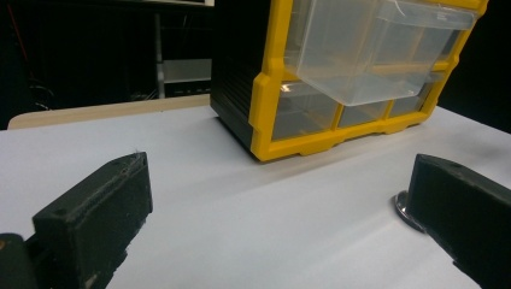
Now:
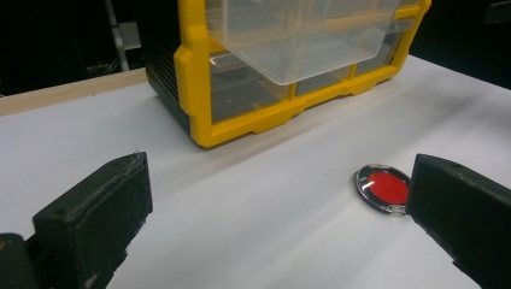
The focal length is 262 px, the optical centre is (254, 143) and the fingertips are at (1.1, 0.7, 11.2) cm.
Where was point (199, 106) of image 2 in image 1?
[265, 123]
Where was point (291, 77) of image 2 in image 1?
[354, 100]
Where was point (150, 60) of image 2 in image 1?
[221, 85]
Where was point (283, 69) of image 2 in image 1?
[346, 95]
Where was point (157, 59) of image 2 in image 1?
[231, 84]
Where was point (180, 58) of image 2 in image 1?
[259, 81]
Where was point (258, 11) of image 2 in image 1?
[321, 56]
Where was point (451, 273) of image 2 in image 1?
out of view
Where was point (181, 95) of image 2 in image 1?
[252, 113]
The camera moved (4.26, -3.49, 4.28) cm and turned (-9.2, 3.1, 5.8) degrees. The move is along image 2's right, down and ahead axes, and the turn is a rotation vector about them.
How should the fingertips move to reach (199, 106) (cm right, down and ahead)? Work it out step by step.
Match in image 1: (265, 123)
Lens distortion: small
With the camera's turn undone = (265, 123) rotated by (9.2, -3.1, -5.8) degrees = (247, 80)
Shift in x = 247 - 199 = 48 px
Pixels from centre = 247 - 254 = -7 px
Depth = (focal length × move right - pixels from centre × move ahead) / shift = (262 × 4.26 - (-7) × 4.28) / 48 = (1116.12 - (-29.96)) / 48 = 1146.08 / 48 = 23.9 cm
Right of the camera = (x - centre x) × depth / focal length = (199 - 254) × 23.9 / 262 = -5.0 cm
Down from the camera = (y - centre y) × depth / focal length = (106 - 143) × 23.9 / 262 = -3.4 cm
Offset = (right, down, depth) - fingertips = (-5.0, -3.4, 23.9) - (1.1, 0.7, 11.2) = (-6.1, -4.1, 12.7) cm
Would closing now pinch that exact spot? no
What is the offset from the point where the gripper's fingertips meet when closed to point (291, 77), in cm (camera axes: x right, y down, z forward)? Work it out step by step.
Match in image 1: (354, 100)
Lens distortion: small
With the camera's turn undone = (354, 100) rotated by (9.2, -3.1, -5.8) degrees = (335, 47)
Shift in x = 335 - 291 = 44 px
Pixels from centre = 335 - 254 = 81 px
Depth = (focal length × move right - pixels from centre × move ahead) / shift = (262 × 4.26 - 81 × 4.28) / 44 = (1116.12 - 346.68) / 44 = 769.44 / 44 = 17.5 cm
Right of the camera = (x - centre x) × depth / focal length = (291 - 254) × 17.5 / 262 = 2.5 cm
Down from the camera = (y - centre y) × depth / focal length = (77 - 143) × 17.5 / 262 = -4.4 cm
Offset = (right, down, depth) - fingertips = (2.5, -4.4, 17.5) - (1.1, 0.7, 11.2) = (1.4, -5.1, 6.3) cm
Would closing now pinch that exact spot? no
